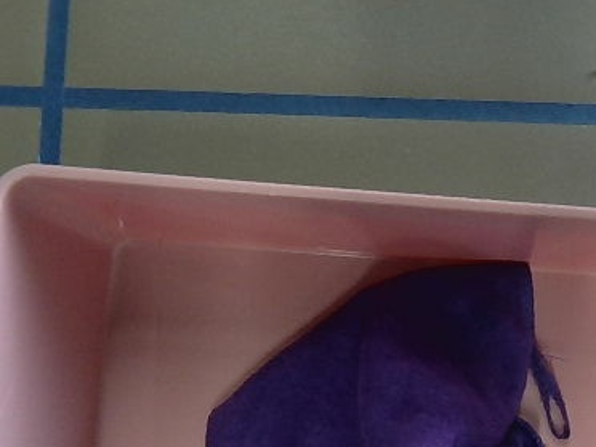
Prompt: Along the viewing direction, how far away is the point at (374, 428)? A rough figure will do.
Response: approximately 28 cm

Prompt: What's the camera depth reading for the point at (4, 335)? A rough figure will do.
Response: approximately 26 cm

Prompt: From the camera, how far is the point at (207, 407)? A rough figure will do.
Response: approximately 34 cm

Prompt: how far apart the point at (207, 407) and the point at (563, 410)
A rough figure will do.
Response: approximately 16 cm

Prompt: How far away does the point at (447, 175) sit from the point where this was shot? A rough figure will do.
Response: approximately 35 cm

